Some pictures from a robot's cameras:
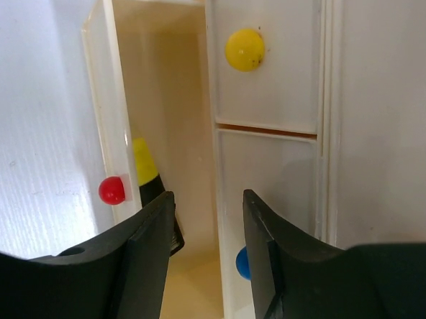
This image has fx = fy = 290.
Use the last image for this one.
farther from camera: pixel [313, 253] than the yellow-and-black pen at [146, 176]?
No.
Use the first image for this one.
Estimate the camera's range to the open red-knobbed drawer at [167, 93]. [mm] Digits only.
238
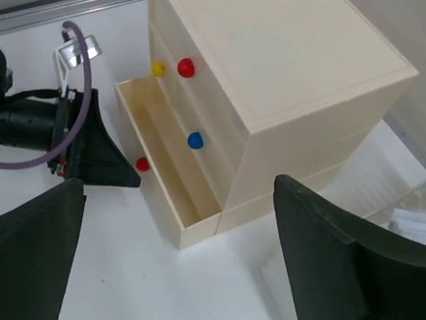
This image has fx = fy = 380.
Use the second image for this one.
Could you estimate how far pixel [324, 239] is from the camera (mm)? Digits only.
97
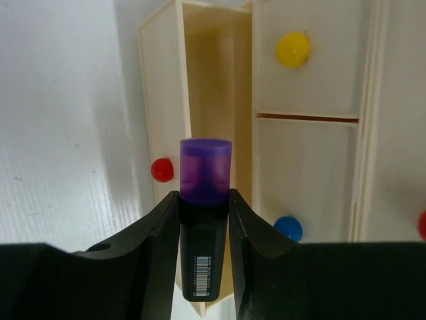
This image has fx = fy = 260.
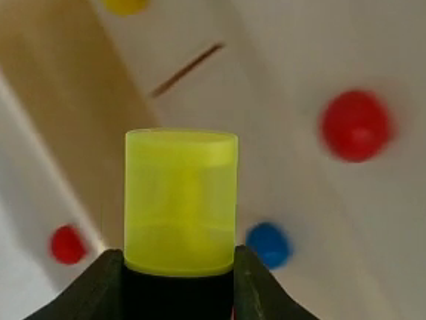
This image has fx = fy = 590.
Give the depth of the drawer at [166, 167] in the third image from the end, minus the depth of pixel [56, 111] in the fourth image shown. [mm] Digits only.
286
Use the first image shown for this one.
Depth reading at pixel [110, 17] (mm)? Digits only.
137
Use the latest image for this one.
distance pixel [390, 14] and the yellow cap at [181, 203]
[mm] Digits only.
63
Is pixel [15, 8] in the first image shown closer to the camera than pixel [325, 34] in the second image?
Yes.
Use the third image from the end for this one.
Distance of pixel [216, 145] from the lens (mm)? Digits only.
376
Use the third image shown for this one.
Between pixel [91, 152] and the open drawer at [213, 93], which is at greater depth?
open drawer at [213, 93]
